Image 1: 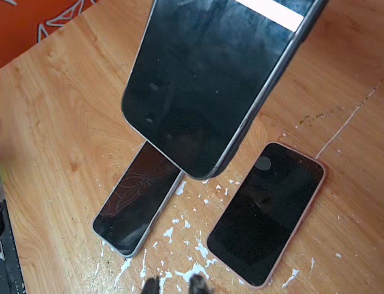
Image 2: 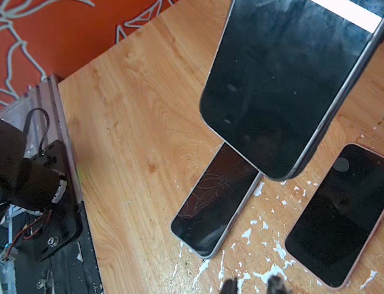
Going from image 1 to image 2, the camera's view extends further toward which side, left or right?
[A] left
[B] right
[A]

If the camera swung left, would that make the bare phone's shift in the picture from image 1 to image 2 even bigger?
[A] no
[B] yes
[B]

